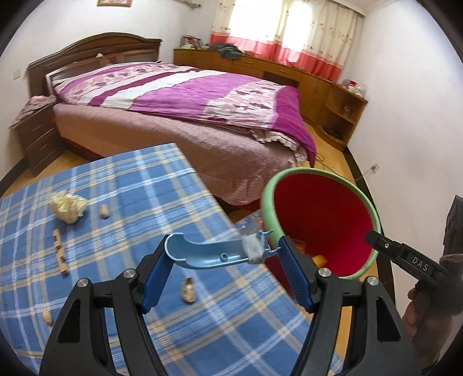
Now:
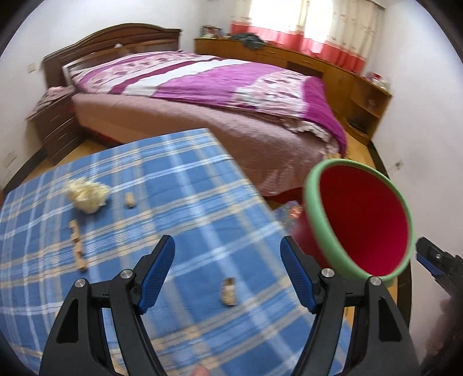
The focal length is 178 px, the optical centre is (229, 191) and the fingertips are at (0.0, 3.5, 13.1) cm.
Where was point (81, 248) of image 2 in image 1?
[63, 254]
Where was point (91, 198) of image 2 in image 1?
[70, 210]
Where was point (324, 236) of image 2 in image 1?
[277, 240]
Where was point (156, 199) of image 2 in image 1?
[127, 210]
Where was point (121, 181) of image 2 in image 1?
[97, 194]
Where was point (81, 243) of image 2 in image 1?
[63, 249]
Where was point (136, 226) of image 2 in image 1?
[110, 234]
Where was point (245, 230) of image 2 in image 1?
[203, 237]
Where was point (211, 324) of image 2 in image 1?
[174, 319]
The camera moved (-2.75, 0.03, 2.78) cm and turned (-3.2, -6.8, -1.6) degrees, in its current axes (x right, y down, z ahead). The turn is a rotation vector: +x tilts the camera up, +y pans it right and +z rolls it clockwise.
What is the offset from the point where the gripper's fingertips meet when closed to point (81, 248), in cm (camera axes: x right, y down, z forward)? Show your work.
In image 1: (63, 254)
Lens distortion: too large to triangulate
Estimated depth ≈ 15.7 cm
Right of the camera ≈ -18.7 cm
Down from the camera ≈ 7.2 cm
Offset = (right, down, depth) − fingertips = (-18.7, 7.2, 15.7) − (0.0, 3.5, 13.1) = (-18.7, 3.7, 2.6) cm
If I closed now, would that point be between the fingertips? no
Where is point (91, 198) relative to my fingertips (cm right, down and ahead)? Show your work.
In image 1: (70, 210)
Lens distortion: too large to triangulate
Estimated depth ≈ 18.0 cm
Right of the camera ≈ -18.0 cm
Down from the camera ≈ 1.0 cm
Offset = (right, down, depth) − fingertips = (-18.0, 1.0, 18.0) − (0.0, 3.5, 13.1) = (-18.0, -2.5, 4.9) cm
If I closed now, would that point be between the fingertips? no
